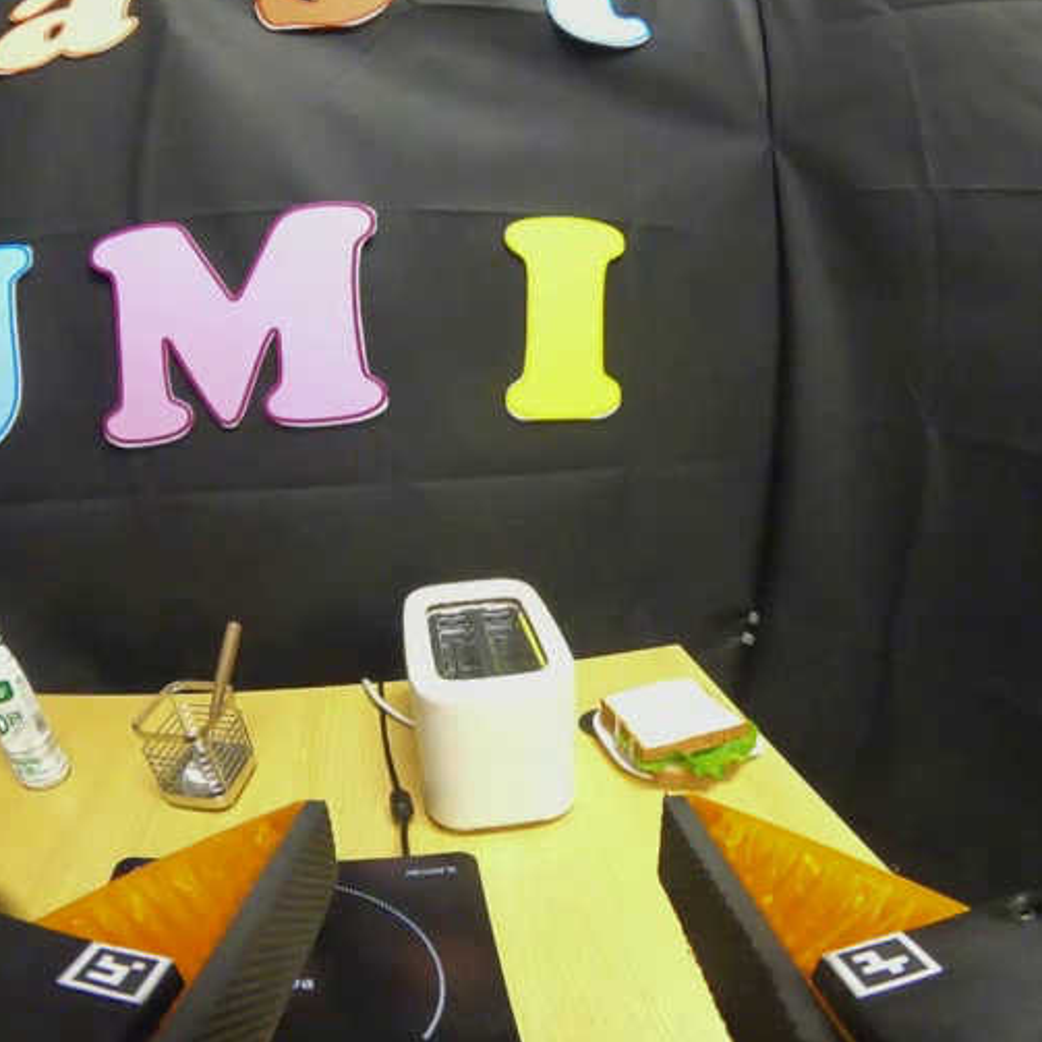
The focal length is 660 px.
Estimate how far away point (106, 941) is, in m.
0.07
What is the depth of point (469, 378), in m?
0.87
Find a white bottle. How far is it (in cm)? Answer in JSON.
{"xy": [36, 755], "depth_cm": 51.4}
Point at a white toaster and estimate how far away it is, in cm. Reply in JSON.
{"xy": [477, 626], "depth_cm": 57.2}
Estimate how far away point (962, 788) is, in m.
0.71
